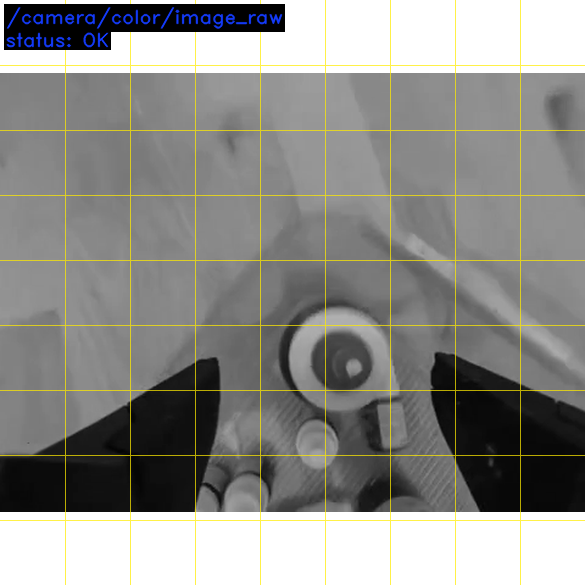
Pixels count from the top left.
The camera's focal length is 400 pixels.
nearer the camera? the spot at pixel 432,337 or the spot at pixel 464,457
The spot at pixel 464,457

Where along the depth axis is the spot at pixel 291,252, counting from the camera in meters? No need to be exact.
About 0.20 m

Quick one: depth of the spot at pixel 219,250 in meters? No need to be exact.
About 0.20 m

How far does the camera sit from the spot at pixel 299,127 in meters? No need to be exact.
About 0.21 m

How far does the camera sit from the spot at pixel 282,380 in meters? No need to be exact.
About 0.20 m

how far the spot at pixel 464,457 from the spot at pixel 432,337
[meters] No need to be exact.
About 0.11 m

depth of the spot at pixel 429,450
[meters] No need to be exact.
About 0.19 m

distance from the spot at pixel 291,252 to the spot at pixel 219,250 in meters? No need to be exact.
About 0.04 m

